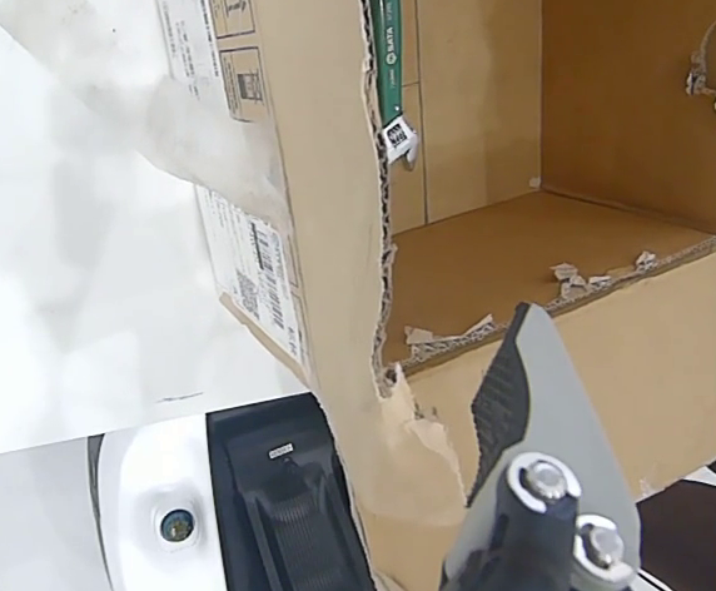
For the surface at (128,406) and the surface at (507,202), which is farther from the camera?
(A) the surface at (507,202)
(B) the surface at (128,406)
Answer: A
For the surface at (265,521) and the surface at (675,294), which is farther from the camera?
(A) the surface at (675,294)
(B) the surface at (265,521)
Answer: B
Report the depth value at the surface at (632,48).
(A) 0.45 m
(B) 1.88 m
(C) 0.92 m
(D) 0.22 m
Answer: A
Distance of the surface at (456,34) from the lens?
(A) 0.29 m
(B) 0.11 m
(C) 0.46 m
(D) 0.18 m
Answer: C
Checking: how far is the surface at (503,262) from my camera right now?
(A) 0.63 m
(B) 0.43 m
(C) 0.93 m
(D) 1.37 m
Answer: B
